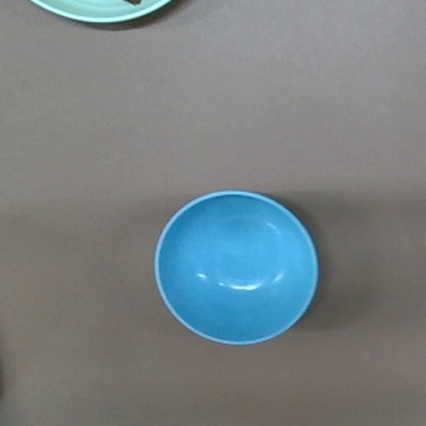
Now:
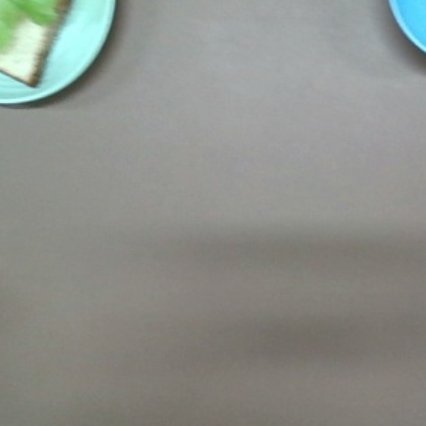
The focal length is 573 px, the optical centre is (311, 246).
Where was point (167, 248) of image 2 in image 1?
[284, 174]
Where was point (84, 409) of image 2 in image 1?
[200, 350]
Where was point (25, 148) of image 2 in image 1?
[128, 73]
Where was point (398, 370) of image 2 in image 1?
out of view
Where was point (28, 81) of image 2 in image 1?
out of view
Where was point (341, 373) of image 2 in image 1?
out of view
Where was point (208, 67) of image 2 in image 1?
out of view
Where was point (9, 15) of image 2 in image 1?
out of view
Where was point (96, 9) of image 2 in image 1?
out of view
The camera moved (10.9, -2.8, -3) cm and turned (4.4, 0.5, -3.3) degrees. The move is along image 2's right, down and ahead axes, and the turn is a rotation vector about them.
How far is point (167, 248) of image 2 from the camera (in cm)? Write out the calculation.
Same point in image 1: (284, 174)
Lens distortion: small
With the camera's turn undone = (284, 174) rotated by (-4.4, -0.5, 3.3) degrees = (282, 217)
Shift in x = 282 - 167 = 115 px
Pixels from centre = 282 - 311 = -29 px
Depth = (focal length * move right - pixels from centre * move ahead) / shift = (573 * 10.9 - (-29) * (-3)) / 115 = (6245.7 - 87) / 115 = 6158.7 / 115 = 53.6 cm
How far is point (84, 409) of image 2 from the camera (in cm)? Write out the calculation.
Same point in image 1: (200, 350)
Lens distortion: small
With the camera's turn undone = (200, 350) rotated by (-4.4, -0.5, 3.3) degrees = (186, 390)
Shift in x = 186 - 84 = 102 px
Pixels from centre = 186 - 311 = -125 px
Depth = (focal length * move right - pixels from centre * move ahead) / shift = (573 * 10.9 - (-125) * (-3)) / 102 = (6245.7 - 375) / 102 = 5870.7 / 102 = 57.6 cm
